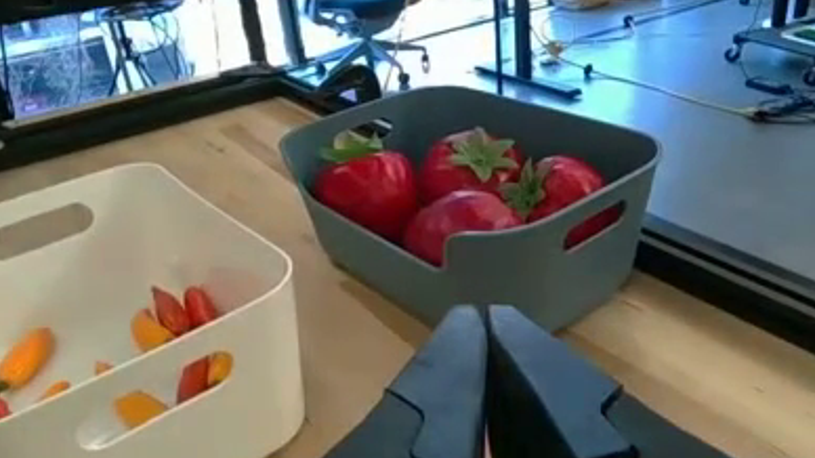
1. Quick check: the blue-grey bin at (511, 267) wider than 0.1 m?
yes
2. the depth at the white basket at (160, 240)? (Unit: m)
0.405 m
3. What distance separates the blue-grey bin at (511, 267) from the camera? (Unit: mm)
302 mm
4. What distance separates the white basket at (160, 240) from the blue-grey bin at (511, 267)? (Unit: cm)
22.2 cm
